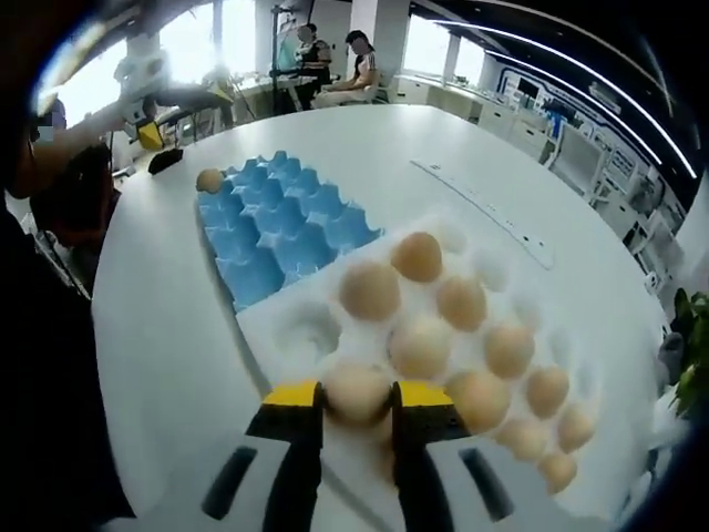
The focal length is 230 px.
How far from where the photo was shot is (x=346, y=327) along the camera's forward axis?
150 millimetres

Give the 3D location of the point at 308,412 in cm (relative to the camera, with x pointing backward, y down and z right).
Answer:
(-7.3, 5.1, -1.8)

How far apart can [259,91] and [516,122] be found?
245.8 cm

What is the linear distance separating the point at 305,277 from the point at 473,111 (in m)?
4.335

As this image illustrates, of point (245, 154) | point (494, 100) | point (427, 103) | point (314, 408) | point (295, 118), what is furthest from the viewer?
point (494, 100)

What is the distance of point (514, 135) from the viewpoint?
1675 millimetres

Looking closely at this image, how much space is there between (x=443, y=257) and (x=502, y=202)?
0.252 meters

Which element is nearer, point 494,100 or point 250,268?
point 250,268

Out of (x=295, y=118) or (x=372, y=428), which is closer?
(x=372, y=428)

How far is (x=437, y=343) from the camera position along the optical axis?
12.9 centimetres

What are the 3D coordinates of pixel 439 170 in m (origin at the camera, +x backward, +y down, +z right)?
(-0.374, -0.185, 0.147)

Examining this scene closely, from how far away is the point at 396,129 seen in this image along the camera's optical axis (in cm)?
50.5

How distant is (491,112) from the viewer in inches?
69.27

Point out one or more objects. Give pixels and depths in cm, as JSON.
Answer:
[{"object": "white tray", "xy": [277, 333], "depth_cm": 14.3}, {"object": "egg", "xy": [357, 390], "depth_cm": 10.1}]

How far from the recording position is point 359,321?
6.01 inches

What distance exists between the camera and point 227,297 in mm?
191

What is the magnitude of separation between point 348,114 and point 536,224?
0.565 m

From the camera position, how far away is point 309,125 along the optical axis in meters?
0.483
